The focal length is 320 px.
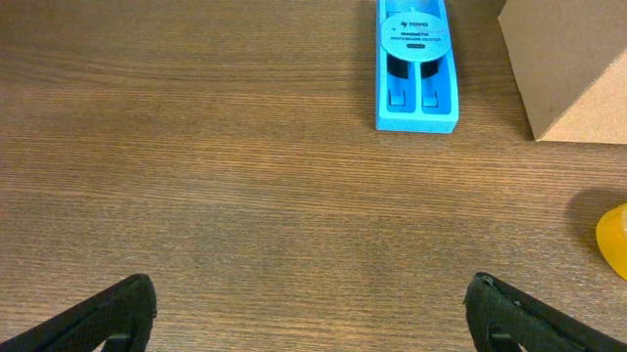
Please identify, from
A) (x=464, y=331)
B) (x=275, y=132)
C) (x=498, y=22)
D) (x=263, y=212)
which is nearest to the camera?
(x=464, y=331)

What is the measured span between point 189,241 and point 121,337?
12.0 centimetres

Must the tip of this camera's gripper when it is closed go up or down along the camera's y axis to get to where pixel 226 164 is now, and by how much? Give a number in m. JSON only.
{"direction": "up", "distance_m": 0.042}

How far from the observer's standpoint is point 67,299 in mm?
184

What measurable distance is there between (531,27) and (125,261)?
1.029 ft

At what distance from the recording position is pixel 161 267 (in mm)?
190

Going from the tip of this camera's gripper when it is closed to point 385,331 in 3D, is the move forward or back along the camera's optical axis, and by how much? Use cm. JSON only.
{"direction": "forward", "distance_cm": 7.3}

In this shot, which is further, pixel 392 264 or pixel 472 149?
pixel 472 149

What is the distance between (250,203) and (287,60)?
0.436 feet

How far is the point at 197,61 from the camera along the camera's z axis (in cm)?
27.4

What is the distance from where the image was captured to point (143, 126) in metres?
0.24

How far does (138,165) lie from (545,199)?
0.27m

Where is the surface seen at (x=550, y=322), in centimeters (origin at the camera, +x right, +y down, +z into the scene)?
(4.8, 3.0, 6.4)

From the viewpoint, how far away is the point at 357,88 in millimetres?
250

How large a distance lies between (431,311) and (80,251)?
213 mm

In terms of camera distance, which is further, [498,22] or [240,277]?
[498,22]

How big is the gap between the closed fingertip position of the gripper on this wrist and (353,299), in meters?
0.09

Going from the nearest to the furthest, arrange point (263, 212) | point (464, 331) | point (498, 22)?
point (464, 331), point (263, 212), point (498, 22)

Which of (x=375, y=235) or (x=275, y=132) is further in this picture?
(x=275, y=132)

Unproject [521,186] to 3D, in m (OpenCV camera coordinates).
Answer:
(0.133, 0.006, 0.203)

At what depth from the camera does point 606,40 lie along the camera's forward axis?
0.16 meters

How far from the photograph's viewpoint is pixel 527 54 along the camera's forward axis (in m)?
0.23

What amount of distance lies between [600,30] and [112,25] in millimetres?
376

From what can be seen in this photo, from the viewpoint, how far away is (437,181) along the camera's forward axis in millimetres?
208

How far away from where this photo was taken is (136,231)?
202mm

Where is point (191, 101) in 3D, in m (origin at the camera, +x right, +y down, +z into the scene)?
(-0.098, -0.060, 0.252)

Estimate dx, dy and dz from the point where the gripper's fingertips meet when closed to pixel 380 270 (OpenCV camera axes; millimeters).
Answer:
(39, 20, 88)
